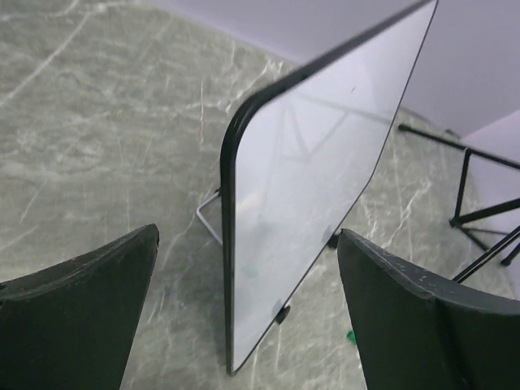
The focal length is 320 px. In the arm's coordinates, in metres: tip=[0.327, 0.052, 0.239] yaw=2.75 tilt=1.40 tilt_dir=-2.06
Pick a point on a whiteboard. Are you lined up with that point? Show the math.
Whiteboard: at (302, 146)
Going straight down, the gripper lands at: (139, 304)
Error right in the image: about 0.041 m
Error up in the image: about 0.071 m
Image right, in the arm's axes = (cos(yaw), sin(yaw)) = (cos(2.75), sin(2.75)) = (-0.924, 0.382)
Image up, in the arm's axes = (-sin(yaw), cos(yaw)) = (-0.382, -0.924)
Move = error right * image right + error up * image up = 0.041 * (-0.924, 0.382) + 0.071 * (-0.382, -0.924) = (-0.065, -0.050) m
Goal = tip + move = (0.327, 0.052) + (-0.065, -0.050) = (0.262, 0.002) m
Length of the move = sqrt((-0.065)^2 + (-0.050)^2) = 0.082 m
Lined up (within 0.02 m)? 0.082 >= 0.02, so no
